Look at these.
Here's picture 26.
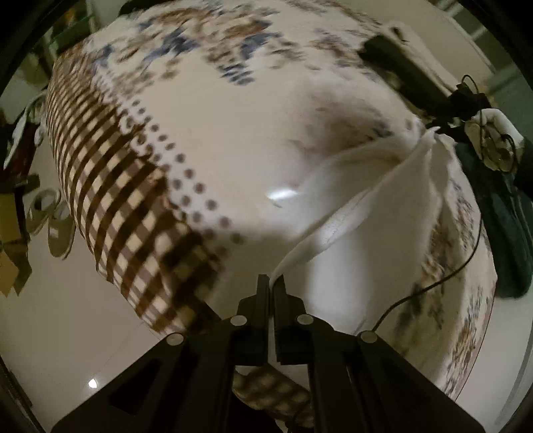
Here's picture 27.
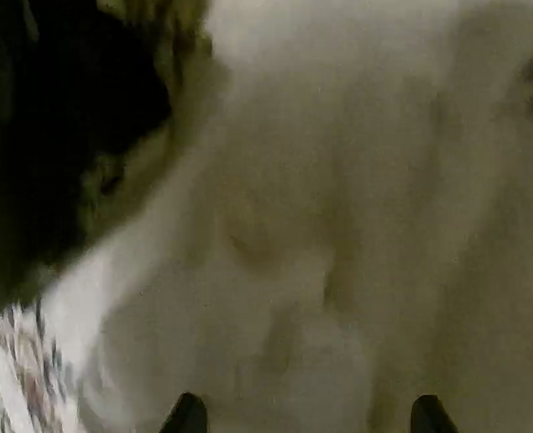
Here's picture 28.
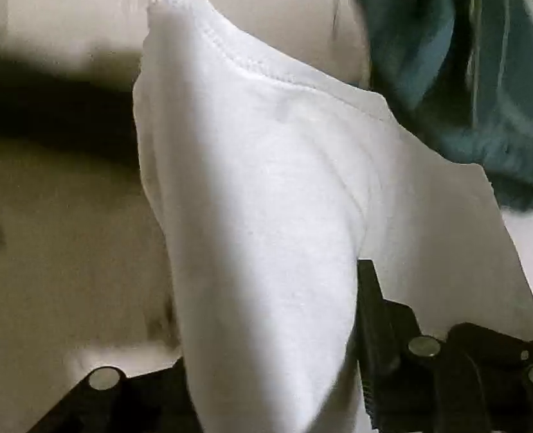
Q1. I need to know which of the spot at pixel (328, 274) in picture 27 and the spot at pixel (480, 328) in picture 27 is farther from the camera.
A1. Looks like the spot at pixel (328, 274) in picture 27.

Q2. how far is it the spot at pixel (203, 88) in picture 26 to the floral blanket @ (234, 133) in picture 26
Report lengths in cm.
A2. Approximately 8.2 cm.

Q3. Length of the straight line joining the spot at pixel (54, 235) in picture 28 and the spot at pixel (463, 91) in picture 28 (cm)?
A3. Approximately 47.0 cm.

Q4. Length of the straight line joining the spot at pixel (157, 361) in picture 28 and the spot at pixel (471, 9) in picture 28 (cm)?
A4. roughly 51.1 cm

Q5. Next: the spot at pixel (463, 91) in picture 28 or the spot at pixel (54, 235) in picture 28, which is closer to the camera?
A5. Pretty sure it's the spot at pixel (54, 235) in picture 28.

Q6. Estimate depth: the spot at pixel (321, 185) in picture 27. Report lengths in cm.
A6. It's roughly 14.6 cm from the lens.

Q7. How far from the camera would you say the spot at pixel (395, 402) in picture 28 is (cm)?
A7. It's 7.6 cm away.

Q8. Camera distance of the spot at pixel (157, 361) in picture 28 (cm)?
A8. It's about 32.8 cm away.

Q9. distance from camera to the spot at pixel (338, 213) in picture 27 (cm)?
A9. That's 14.2 cm.

